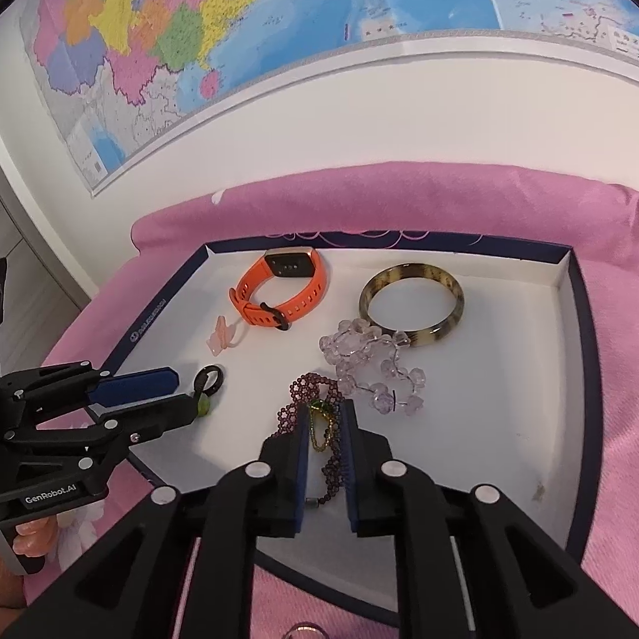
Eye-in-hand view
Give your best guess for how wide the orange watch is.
67 mm
